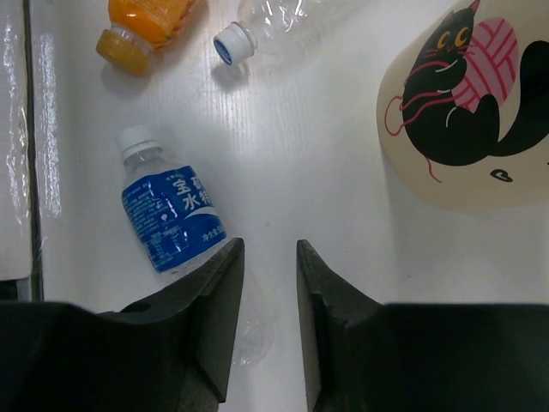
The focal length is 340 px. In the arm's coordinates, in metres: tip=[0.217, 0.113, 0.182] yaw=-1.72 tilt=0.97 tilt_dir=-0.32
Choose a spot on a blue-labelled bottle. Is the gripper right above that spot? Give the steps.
Blue-labelled bottle: at (176, 222)
Going straight down, the gripper lands at: (232, 238)
Error right in the image: about -0.047 m
Error up in the image: about 0.012 m
Image right, in the arm's axes = (cos(yaw), sin(yaw)) = (cos(-1.72), sin(-1.72)) = (-0.149, -0.989)
Image up, in the arm's axes = (-sin(yaw), cos(yaw)) = (0.989, -0.149)
Move = error right * image right + error up * image up = -0.047 * (-0.149, -0.989) + 0.012 * (0.989, -0.149) = (0.019, 0.045) m
Goal = tip + move = (0.217, 0.113) + (0.019, 0.045) = (0.236, 0.158) m
Length of the move = sqrt(0.019^2 + 0.045^2) = 0.049 m
Lined up (within 0.02 m)? 0.049 >= 0.02, so no
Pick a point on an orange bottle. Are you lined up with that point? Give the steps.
Orange bottle: at (146, 25)
Going straight down, the gripper lands at: (232, 238)
Error right in the image: about -0.077 m
Error up in the image: about 0.177 m
Image right, in the arm's axes = (cos(yaw), sin(yaw)) = (cos(-1.72), sin(-1.72)) = (-0.149, -0.989)
Image up, in the arm's axes = (-sin(yaw), cos(yaw)) = (0.989, -0.149)
Move = error right * image right + error up * image up = -0.077 * (-0.149, -0.989) + 0.177 * (0.989, -0.149) = (0.187, 0.050) m
Goal = tip + move = (0.217, 0.113) + (0.187, 0.050) = (0.404, 0.163) m
Length of the move = sqrt(0.187^2 + 0.050^2) = 0.194 m
Lined up (within 0.02 m)? 0.194 >= 0.02, so no
